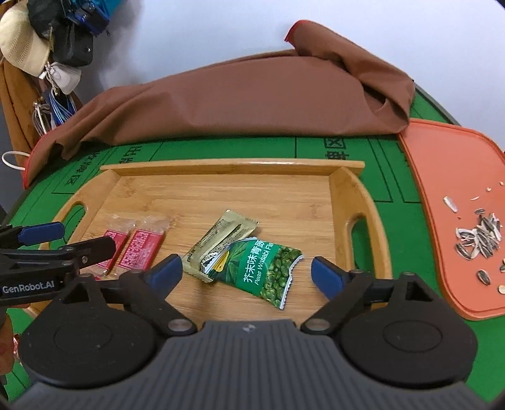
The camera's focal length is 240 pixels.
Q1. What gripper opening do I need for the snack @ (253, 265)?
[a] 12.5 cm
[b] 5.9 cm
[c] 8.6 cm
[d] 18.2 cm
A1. b

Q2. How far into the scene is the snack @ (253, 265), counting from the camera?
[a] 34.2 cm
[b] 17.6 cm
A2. b

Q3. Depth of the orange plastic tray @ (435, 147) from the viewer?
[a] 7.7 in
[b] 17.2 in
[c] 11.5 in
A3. c

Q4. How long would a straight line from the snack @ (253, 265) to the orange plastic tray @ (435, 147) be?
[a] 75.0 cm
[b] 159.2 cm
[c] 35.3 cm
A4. c

